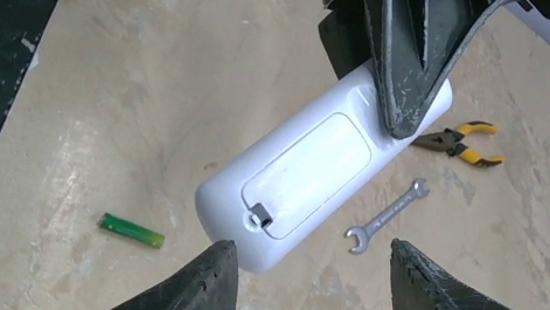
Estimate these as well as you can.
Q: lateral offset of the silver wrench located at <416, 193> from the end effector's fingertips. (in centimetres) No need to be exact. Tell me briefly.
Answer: Approximately 10 cm right.
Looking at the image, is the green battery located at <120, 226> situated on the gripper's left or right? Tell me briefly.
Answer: Going by the photo, left.
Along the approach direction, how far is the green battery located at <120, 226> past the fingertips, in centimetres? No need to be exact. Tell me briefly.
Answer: Roughly 12 cm ahead of the tips.
